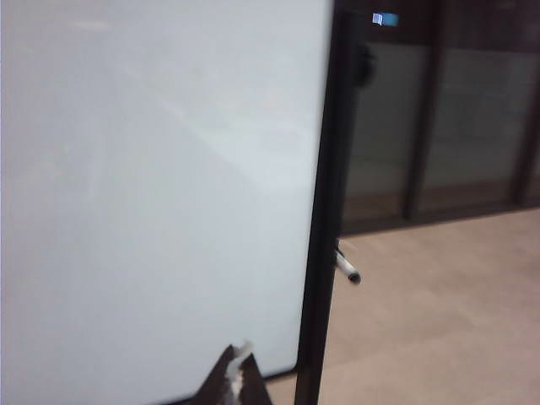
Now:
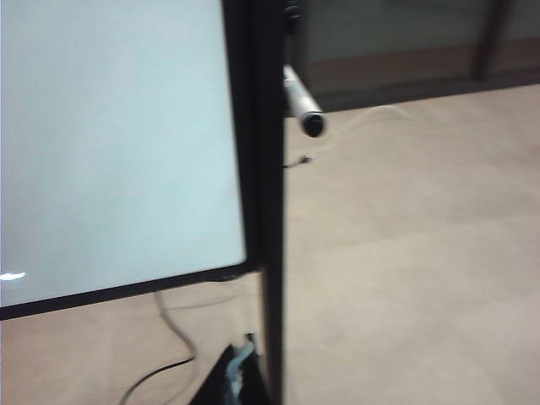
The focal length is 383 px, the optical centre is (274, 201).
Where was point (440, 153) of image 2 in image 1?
[386, 280]
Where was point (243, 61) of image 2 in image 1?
[312, 247]
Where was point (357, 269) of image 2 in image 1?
[334, 392]
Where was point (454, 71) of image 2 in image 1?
[386, 212]
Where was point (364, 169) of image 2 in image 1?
hidden
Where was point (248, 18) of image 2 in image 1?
[317, 229]
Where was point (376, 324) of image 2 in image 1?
out of view
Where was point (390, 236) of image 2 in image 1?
[357, 358]
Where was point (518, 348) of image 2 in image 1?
out of view
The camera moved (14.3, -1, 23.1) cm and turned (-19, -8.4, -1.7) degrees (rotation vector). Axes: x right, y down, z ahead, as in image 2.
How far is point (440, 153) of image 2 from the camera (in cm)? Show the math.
Match in image 1: (386, 280)
Lens distortion: small
Without the rotation = (386, 280) rotated by (19, 8.4, 1.7) degrees = (448, 157)
Disparity in x = 448 - 440 = 8 px, too small to triangulate
Depth ≈ 181.4 cm
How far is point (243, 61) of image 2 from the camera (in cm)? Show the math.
Match in image 1: (312, 247)
Lens distortion: small
Without the rotation = (312, 247) rotated by (19, 8.4, 1.7) degrees = (372, 120)
Disparity in x = 372 - 243 = 129 px
Pixels from centre = 372 - 274 = 98 px
Depth = (focal length * move right - pixels from centre * move ahead) / disparity = (383 * 14.3 - 98 * 23.1) / 129 = (5476.9 - 2263.8) / 129 = 3213.1 / 129 = 24.9 cm
